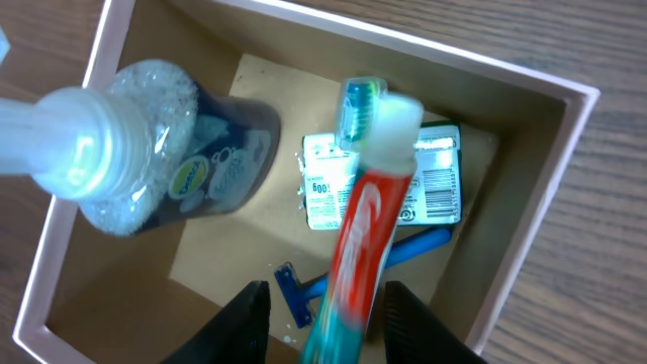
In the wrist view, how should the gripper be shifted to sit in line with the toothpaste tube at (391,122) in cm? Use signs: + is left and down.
(-2.9, -3.7)
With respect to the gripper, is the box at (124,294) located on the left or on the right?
left
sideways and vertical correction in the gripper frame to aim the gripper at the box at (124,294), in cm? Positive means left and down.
(12.5, 8.1)
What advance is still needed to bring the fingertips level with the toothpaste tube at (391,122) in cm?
6.1
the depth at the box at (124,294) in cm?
20.8
